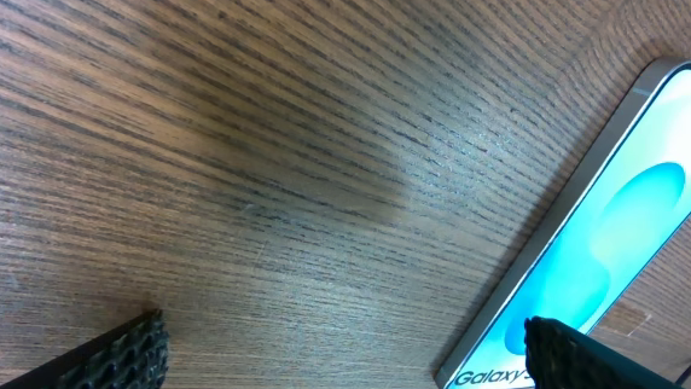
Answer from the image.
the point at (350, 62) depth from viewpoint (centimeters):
8
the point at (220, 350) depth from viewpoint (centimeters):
11
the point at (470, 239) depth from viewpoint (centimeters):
12
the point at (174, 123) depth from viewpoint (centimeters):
7
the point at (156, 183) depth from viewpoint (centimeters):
8
